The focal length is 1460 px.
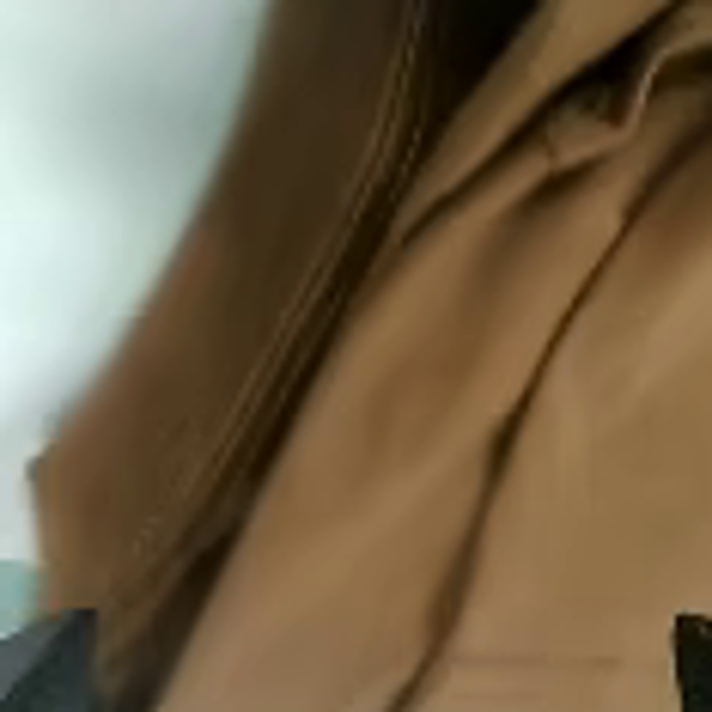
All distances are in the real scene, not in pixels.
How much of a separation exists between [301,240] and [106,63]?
0.144ft

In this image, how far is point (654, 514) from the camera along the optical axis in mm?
310

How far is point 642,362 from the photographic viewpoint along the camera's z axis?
28.9 centimetres

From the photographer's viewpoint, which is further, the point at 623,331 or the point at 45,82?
the point at 623,331

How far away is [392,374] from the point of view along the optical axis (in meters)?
0.26

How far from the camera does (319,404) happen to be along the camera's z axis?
252mm

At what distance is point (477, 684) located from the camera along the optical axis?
298 millimetres

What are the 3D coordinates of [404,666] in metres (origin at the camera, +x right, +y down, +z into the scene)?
(0.010, 0.062, 0.289)

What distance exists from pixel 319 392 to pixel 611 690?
0.12m

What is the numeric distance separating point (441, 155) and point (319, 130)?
2.3cm

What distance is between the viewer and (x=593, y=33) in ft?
0.80

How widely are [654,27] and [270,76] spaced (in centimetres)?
7.2

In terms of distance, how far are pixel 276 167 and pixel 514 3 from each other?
0.158 feet

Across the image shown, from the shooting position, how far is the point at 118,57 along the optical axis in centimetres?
21.6

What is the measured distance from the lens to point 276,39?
0.742 ft

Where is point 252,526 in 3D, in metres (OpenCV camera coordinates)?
(-0.018, 0.029, 0.250)

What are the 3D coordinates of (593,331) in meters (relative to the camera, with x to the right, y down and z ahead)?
(0.045, -0.005, 0.277)

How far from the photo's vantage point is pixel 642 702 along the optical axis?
326 millimetres

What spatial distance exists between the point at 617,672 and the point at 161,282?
0.483 ft
